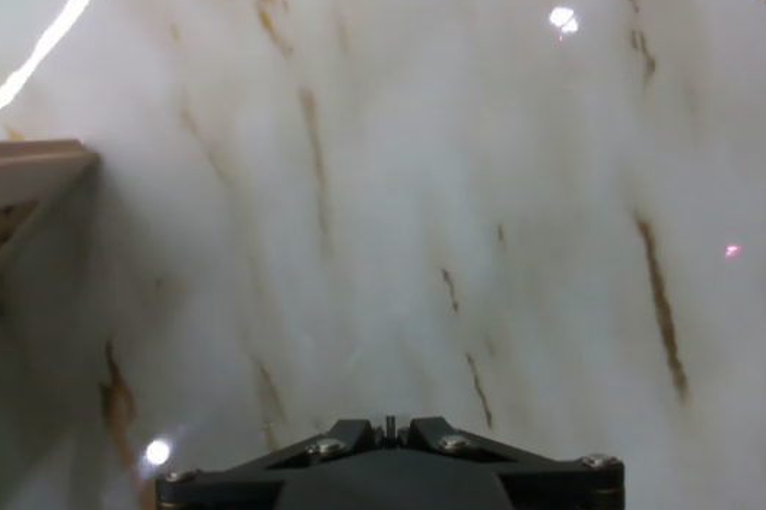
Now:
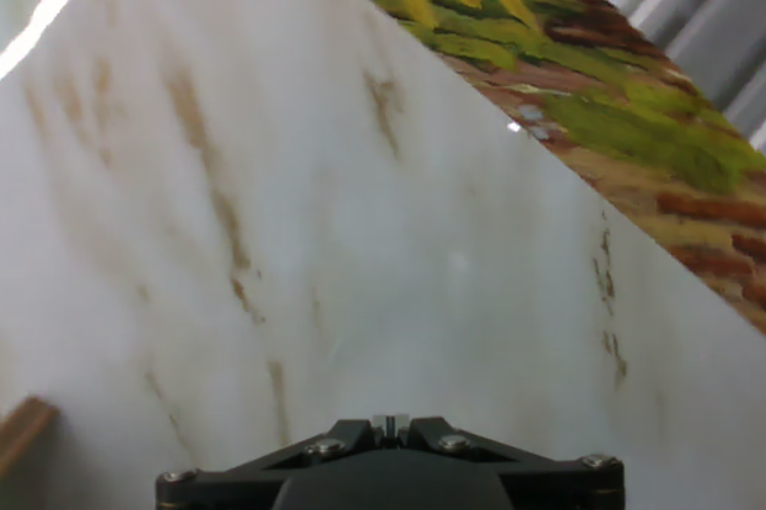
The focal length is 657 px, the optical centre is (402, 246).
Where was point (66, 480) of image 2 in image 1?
[115, 225]
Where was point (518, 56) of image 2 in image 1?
out of view
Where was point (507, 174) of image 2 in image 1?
out of view
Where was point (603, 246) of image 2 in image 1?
out of view
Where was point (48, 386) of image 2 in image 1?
[91, 135]
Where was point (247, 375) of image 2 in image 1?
[281, 104]
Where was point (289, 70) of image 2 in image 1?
out of view
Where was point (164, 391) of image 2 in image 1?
[202, 128]
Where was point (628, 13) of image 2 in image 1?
out of view
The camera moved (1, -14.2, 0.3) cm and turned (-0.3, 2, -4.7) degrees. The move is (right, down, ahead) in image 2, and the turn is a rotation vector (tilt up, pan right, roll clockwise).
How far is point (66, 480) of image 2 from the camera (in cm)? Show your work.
Match in image 1: (115, 225)
Lens distortion: small
Without the rotation = (115, 225) rotated by (0.3, -2, 4.7) degrees = (90, 196)
Shift in y = 196 − 480 = -284 px
Pixels from centre = 196 − 246 = -50 px
Depth = (focal length × move down − pixels from centre × move ahead) ÷ shift = (657 × (-14.2) − (-50) × 0.3) ÷ (-284) = (-9329.4 − (-15)) ÷ (-284) = -9314.4 ÷ (-284) = 32.8 cm
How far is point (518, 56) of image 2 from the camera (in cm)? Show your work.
Match in image 1: out of view, so can't triangulate
Depth by eye ≈ 31.8 cm
